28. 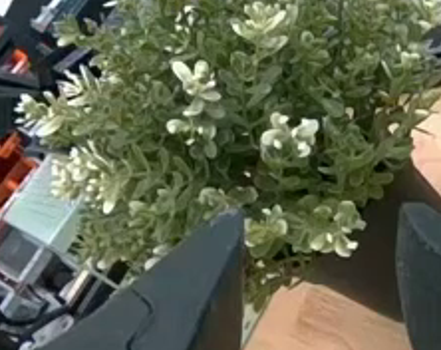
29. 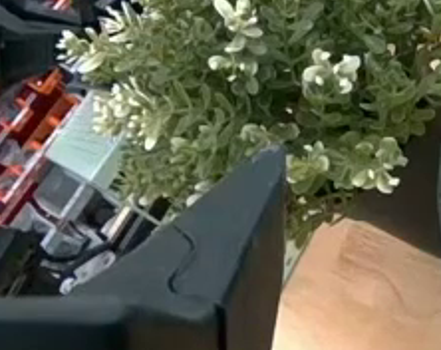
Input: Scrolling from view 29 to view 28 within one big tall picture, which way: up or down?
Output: up
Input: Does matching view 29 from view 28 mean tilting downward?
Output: yes
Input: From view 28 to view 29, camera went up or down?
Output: down
